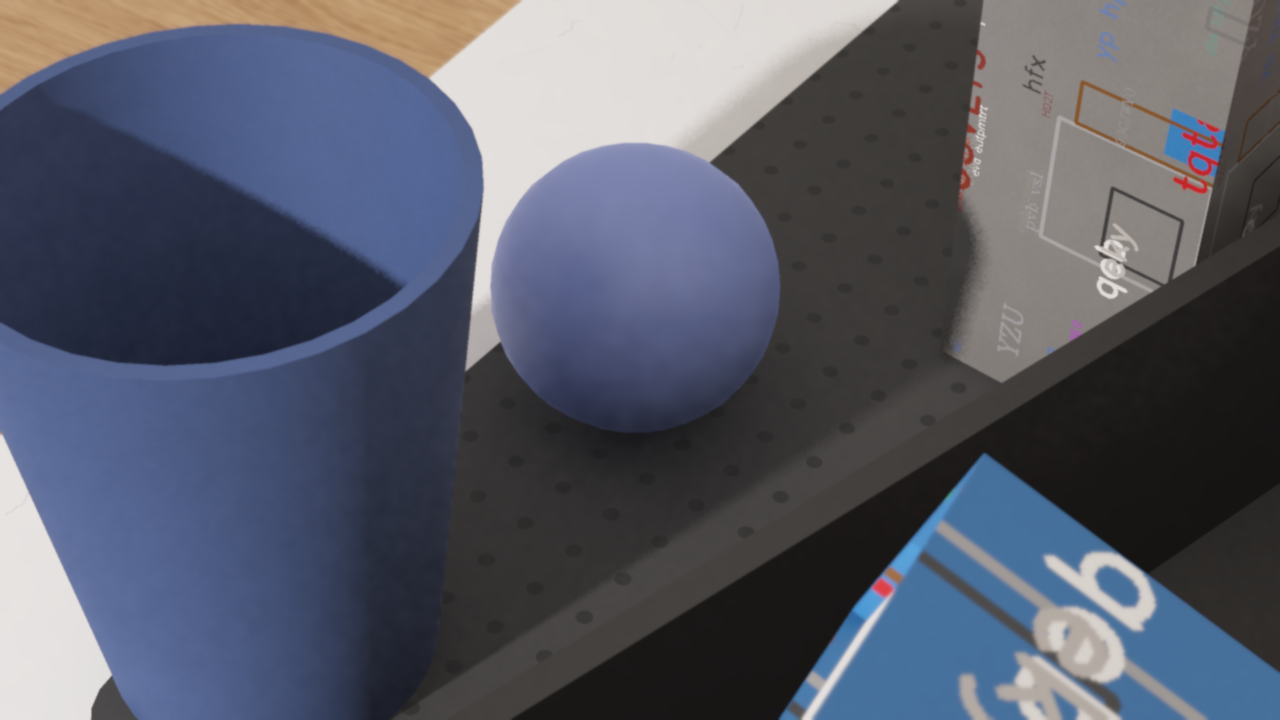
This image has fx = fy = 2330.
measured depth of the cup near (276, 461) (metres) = 0.344
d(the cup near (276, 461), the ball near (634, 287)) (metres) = 0.104
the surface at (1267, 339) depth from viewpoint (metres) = 0.413
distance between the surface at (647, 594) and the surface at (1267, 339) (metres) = 0.122
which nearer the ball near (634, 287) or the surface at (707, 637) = surface at (707, 637)
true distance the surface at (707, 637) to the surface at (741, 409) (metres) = 0.133
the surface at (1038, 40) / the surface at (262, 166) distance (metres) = 0.141
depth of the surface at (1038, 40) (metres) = 0.421
